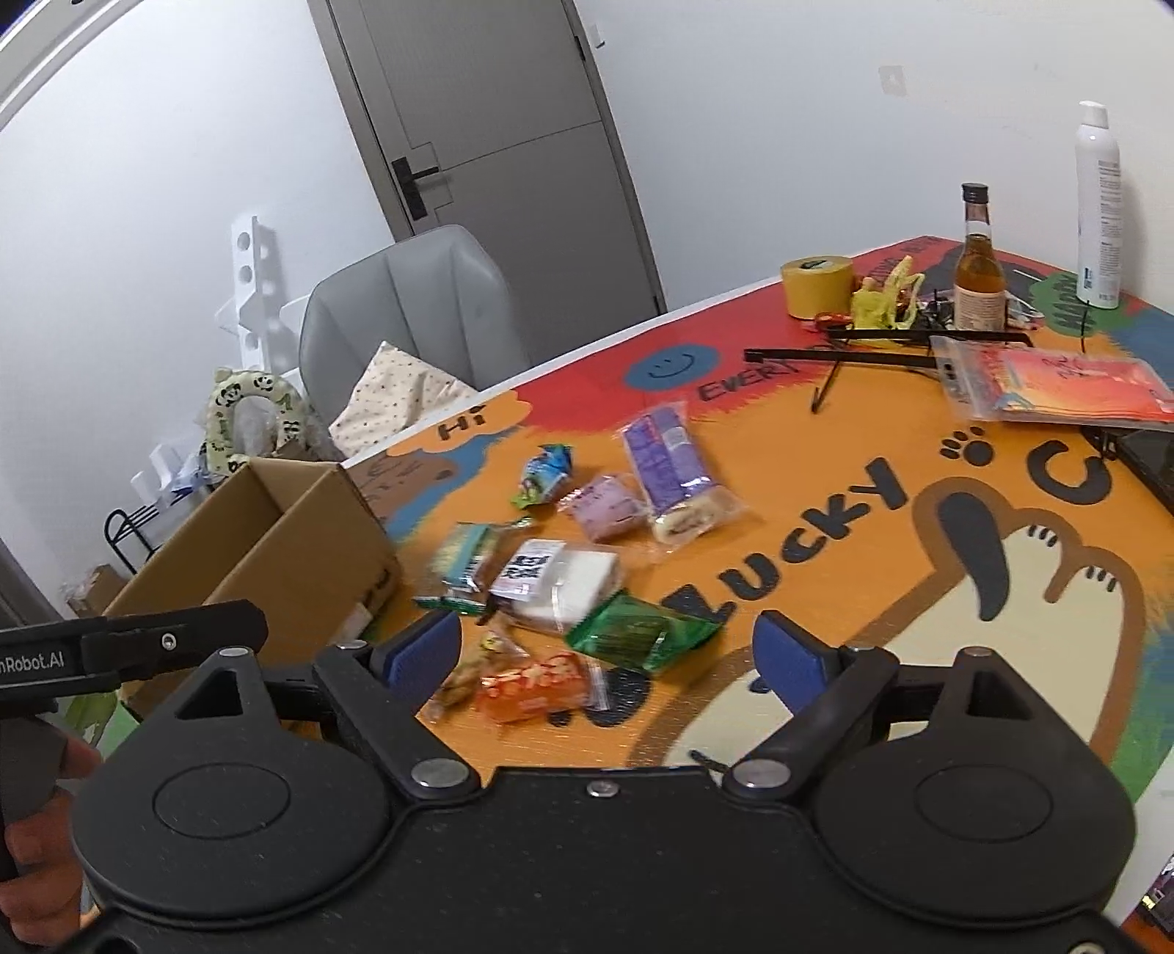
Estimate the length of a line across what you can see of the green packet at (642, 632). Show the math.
Physical span ≈ 3.3 cm
Endpoints: (631, 670), (651, 604)
Span in pixels = √((651 − 631)² + (670 − 604)²) = 69 px
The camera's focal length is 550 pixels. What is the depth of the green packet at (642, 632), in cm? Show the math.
Distance = focal length × physical span / span in pixels = 550 × 3.3 / 69 = 26.3 cm
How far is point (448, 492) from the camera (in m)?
0.457
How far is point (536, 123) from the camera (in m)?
1.635
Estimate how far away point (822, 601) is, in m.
0.262
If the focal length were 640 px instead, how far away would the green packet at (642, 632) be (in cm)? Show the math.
Distance = focal length × physical span / span in pixels = 640 × 3.3 / 69 = 30.6 cm
